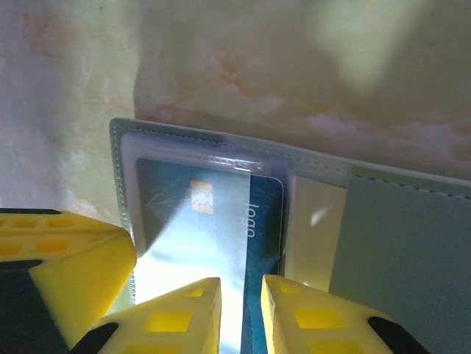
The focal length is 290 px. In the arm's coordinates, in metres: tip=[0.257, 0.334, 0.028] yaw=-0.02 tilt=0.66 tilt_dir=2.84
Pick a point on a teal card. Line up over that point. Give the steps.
Teal card: at (221, 198)
Spot straight below the gripper: (254, 279)
Gap right in the picture ≈ -0.013 m
Gap up in the picture ≈ 0.027 m
Picture right, in the arm's axes = (cos(yaw), sin(yaw)) = (cos(-0.02), sin(-0.02)) = (1.000, -0.020)
Picture up, in the arm's axes = (-sin(yaw), cos(yaw)) = (0.020, 1.000)
Move = gap right * picture right + gap up * picture up = -0.013 * (1.000, -0.020) + 0.027 * (0.020, 1.000) = (-0.012, 0.027) m
Target = tip + move = (0.257, 0.334) + (-0.012, 0.027) = (0.245, 0.361) m
Distance to move = sqrt((-0.012)^2 + 0.027^2) = 0.030 m
Lined up already (within 0.02 m)? 0.030 >= 0.02, so no
